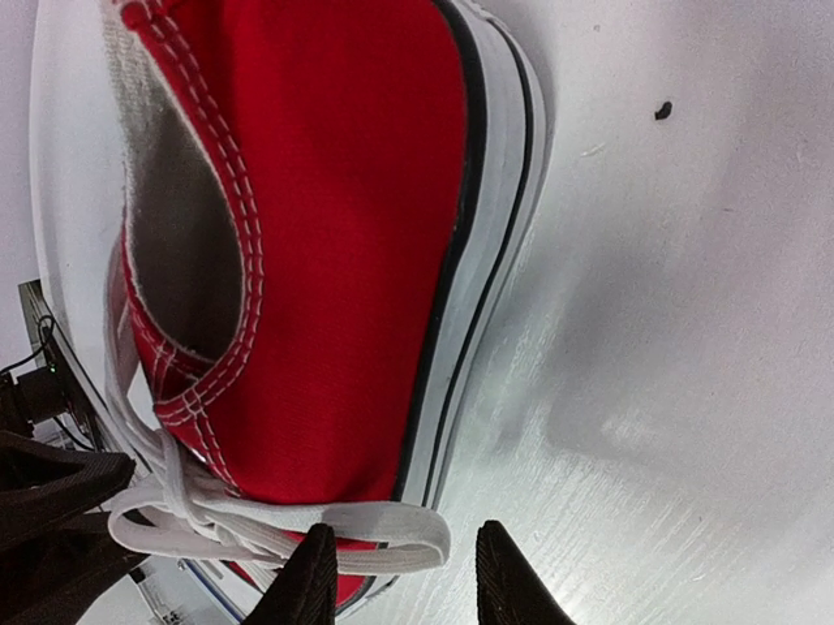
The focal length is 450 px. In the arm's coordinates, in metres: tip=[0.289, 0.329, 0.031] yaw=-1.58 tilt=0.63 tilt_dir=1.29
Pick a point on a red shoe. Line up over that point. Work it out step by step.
Red shoe: pixel (336, 156)
Spot straight below the gripper: (417, 537)
Gap right in the picture: about -0.005 m
Gap up in the picture: about 0.080 m
Picture right, in the arm's axes = (cos(yaw), sin(yaw)) = (cos(-1.58), sin(-1.58)) = (-0.009, -1.000)
Picture up, in the arm's axes = (-sin(yaw), cos(yaw)) = (1.000, -0.009)
Move = gap right * picture right + gap up * picture up = -0.005 * (-0.009, -1.000) + 0.080 * (1.000, -0.009) = (0.080, 0.004) m
New position = tip + move = (0.289, 0.329) + (0.080, 0.004) = (0.369, 0.333) m
Distance to move = sqrt(0.080^2 + 0.004^2) = 0.080 m
Lined up already (within 0.02 m)? 0.080 >= 0.02, so no
